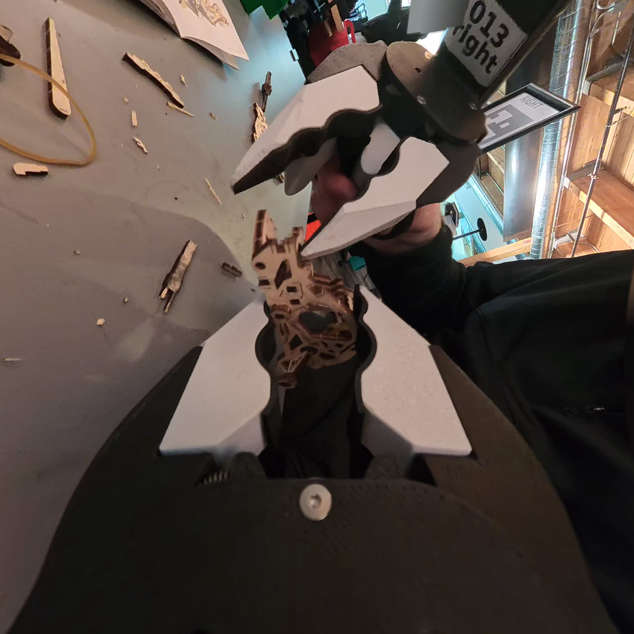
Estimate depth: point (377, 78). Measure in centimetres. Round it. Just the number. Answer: 14
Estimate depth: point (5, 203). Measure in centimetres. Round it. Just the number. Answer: 10
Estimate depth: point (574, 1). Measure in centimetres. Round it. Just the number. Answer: 250
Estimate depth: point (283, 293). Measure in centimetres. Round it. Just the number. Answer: 11
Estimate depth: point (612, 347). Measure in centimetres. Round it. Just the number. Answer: 25
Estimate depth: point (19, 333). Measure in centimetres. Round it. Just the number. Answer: 10
